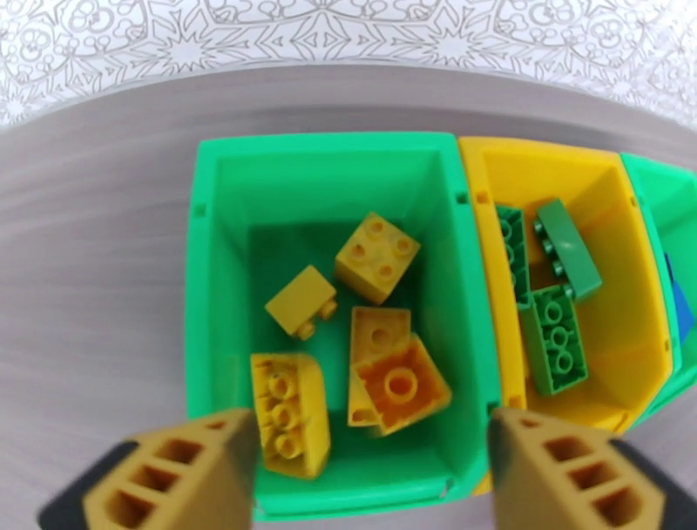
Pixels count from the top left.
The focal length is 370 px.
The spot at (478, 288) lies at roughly 0.14 m from the camera.
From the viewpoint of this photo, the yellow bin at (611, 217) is 0.19 m away.
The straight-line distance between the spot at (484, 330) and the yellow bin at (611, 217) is 0.13 m.
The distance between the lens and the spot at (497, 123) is 0.27 m.
